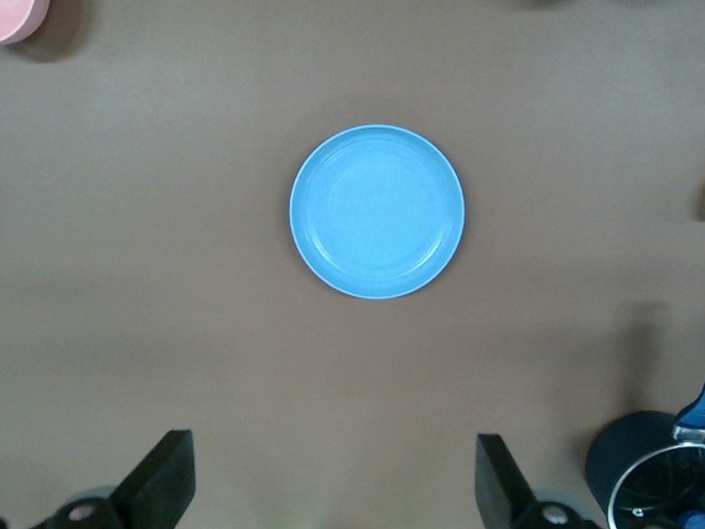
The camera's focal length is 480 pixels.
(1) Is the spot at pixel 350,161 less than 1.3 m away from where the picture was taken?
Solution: yep
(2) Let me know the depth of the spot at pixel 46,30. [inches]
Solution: Close to 21.4 in.
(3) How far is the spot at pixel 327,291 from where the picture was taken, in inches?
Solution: It's roughly 23.1 in from the lens.
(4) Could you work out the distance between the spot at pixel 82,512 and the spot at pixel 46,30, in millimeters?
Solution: It comes to 607 mm.
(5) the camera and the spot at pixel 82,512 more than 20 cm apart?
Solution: nope
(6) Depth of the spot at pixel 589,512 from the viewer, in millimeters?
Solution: The camera is 628 mm from the spot at pixel 589,512.
